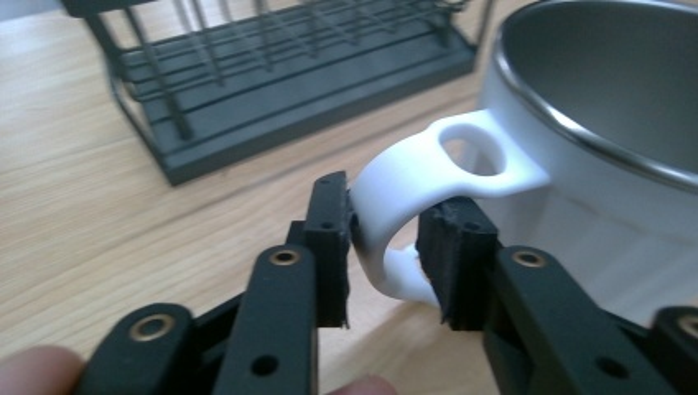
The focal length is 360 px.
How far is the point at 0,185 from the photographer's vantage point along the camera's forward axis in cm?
21.2

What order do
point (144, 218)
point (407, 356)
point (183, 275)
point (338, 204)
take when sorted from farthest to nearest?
point (144, 218) → point (183, 275) → point (407, 356) → point (338, 204)

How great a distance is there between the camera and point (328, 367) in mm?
142

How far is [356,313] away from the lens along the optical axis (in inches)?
6.12

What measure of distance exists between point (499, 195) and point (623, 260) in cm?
5.1

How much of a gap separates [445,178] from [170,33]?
0.339 m

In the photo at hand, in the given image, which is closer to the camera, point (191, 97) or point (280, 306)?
point (280, 306)

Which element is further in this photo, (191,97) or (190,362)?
(191,97)

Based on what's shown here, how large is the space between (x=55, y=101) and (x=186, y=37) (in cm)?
11.6

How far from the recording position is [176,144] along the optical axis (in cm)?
20.4

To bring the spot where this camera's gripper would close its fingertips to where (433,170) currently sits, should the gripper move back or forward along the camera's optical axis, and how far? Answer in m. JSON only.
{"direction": "back", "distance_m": 0.020}

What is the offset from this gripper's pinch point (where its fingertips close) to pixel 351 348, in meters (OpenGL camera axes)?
(-0.009, -0.054, -0.033)

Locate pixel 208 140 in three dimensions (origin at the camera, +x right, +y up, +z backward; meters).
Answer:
(-0.082, 0.033, -0.208)

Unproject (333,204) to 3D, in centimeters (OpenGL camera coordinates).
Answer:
(-0.4, -0.2, -8.9)

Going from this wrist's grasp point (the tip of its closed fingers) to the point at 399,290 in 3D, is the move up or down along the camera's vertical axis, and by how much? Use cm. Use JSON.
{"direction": "down", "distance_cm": 2.4}

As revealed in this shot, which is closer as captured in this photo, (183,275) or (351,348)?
(351,348)

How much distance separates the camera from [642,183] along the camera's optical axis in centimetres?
8.0

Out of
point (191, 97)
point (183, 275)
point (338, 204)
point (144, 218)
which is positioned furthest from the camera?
point (191, 97)

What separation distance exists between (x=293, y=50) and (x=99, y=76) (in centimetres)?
16.6

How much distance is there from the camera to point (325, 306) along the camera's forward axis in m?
0.080

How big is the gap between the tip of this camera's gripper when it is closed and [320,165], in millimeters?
106

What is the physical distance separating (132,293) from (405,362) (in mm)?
127

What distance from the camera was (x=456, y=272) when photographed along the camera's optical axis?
80mm

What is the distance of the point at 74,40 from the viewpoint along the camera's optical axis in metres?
0.326

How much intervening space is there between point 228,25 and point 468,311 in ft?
0.848

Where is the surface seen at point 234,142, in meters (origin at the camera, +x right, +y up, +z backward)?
(-0.067, 0.033, -0.210)

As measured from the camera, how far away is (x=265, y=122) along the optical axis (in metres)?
0.219
